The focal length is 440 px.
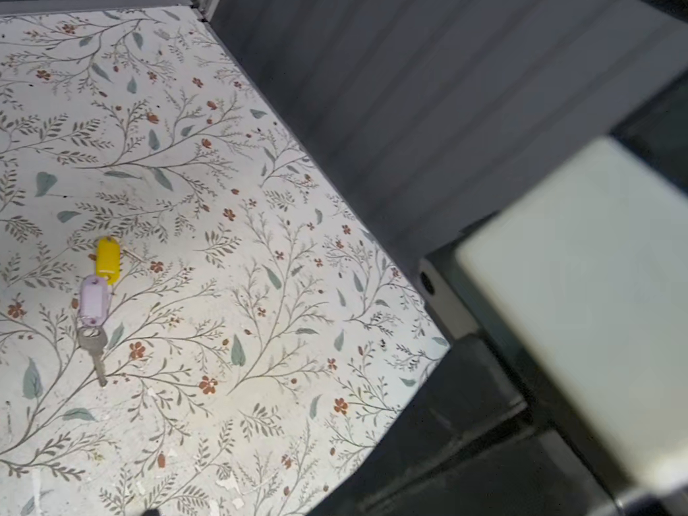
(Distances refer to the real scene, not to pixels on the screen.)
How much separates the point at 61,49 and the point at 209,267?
309mm

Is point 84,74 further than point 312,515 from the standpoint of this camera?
Yes

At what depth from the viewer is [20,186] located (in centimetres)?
37.3

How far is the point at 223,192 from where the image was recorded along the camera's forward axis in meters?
0.546

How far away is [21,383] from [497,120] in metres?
0.615

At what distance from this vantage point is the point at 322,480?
1.463 ft

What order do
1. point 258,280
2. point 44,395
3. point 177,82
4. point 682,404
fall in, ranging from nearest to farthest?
point 682,404
point 44,395
point 258,280
point 177,82

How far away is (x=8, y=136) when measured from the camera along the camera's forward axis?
1.270ft

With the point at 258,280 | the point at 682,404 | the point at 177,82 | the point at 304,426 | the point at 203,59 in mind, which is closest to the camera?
the point at 682,404

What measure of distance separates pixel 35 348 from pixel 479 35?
1.980 feet

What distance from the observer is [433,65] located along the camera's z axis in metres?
0.648

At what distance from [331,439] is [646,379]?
1.514 feet

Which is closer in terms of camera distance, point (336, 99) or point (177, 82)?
point (177, 82)

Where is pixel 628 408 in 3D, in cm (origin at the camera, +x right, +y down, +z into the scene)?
(2.7, 1.4, 5.0)

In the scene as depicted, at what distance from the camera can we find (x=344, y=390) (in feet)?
1.714

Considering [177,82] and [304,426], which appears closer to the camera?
[304,426]

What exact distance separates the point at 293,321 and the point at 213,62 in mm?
404

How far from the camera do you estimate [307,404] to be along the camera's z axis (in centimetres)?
47.7

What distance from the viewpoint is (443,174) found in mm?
699

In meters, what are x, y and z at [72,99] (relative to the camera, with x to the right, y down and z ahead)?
(-0.309, -0.171, 0.459)

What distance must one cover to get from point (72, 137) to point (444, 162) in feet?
1.637

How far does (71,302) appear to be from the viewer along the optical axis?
0.356 m

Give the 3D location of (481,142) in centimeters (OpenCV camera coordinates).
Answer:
(17.5, -14.5, 66.0)
